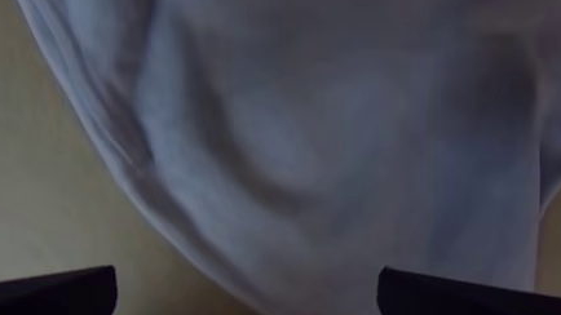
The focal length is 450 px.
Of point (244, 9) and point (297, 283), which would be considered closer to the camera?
point (244, 9)

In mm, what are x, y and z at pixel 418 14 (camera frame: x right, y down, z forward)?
(54, -55, 162)

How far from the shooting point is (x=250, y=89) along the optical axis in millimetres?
159

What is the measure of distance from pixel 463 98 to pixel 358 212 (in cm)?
6.3

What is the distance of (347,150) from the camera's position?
0.168 m

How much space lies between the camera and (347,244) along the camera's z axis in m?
0.175

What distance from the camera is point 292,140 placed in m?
0.164

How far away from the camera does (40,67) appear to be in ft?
0.487

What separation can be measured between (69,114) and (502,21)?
178 millimetres

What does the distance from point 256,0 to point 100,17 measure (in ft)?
0.185

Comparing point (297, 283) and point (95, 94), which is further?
point (297, 283)

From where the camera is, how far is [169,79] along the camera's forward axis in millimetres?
154

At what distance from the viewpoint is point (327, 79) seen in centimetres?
16.2

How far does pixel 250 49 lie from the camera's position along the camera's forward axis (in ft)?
0.512

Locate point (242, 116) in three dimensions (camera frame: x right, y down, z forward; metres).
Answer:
(-0.014, -0.015, 0.160)

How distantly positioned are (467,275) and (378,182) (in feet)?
0.212

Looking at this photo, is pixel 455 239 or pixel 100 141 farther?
pixel 455 239

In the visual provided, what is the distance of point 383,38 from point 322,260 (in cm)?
9.0

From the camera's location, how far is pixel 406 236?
177 millimetres

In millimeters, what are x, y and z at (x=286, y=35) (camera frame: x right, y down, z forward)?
(2, -44, 157)

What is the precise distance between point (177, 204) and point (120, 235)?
0.027m
